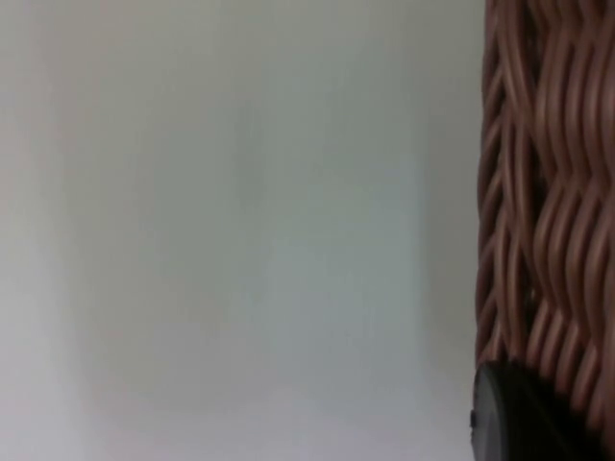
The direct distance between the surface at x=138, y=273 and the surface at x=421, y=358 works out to 5.4 inches.
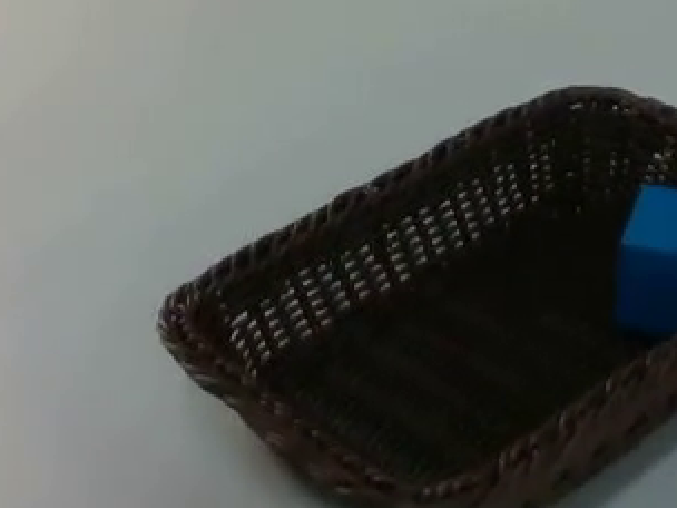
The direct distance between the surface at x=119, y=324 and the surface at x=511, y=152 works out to 8.8 inches.
